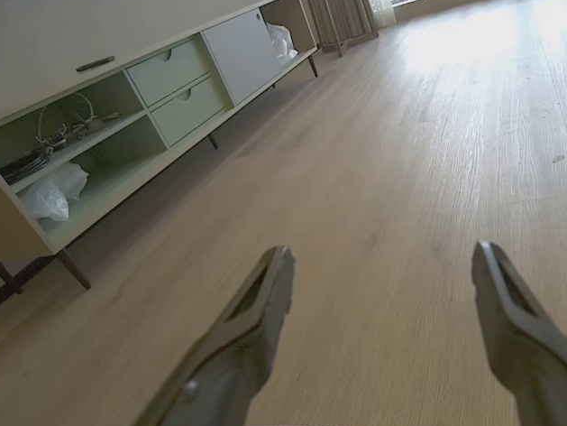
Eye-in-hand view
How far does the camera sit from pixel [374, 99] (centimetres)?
around 176 cm
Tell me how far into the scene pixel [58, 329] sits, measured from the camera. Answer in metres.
around 1.24 m
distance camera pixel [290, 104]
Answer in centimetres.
around 217 cm
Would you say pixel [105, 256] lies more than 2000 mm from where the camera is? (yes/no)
no
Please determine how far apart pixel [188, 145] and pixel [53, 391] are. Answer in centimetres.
around 84 cm
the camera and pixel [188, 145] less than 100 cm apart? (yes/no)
no
